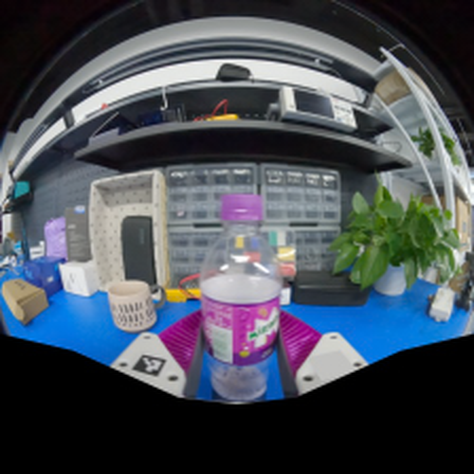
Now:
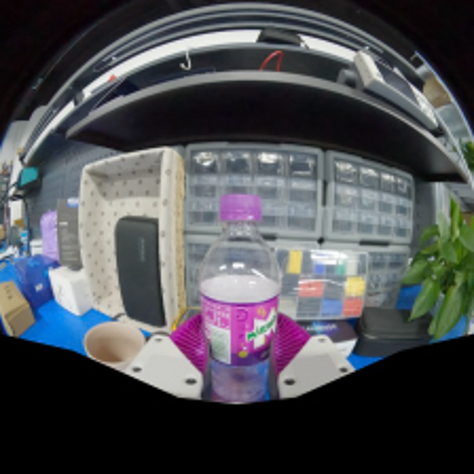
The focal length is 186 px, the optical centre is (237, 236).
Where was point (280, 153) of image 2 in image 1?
[227, 168]
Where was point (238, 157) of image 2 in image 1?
[199, 173]
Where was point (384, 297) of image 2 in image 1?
[321, 265]
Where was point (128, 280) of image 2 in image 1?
[130, 259]
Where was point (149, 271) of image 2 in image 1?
[146, 250]
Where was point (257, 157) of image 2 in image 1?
[212, 173]
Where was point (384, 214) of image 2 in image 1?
[309, 203]
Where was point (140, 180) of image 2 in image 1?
[135, 192]
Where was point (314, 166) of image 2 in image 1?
[250, 175]
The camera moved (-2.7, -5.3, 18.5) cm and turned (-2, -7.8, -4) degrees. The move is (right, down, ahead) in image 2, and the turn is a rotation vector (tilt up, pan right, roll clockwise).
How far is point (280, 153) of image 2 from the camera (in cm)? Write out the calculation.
Same point in image 1: (227, 168)
Lens distortion: too large to triangulate
Depth by eye ~ 32.2 cm
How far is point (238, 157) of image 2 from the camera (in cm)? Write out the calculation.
Same point in image 1: (199, 173)
Lens distortion: too large to triangulate
Depth by eye ~ 33.3 cm
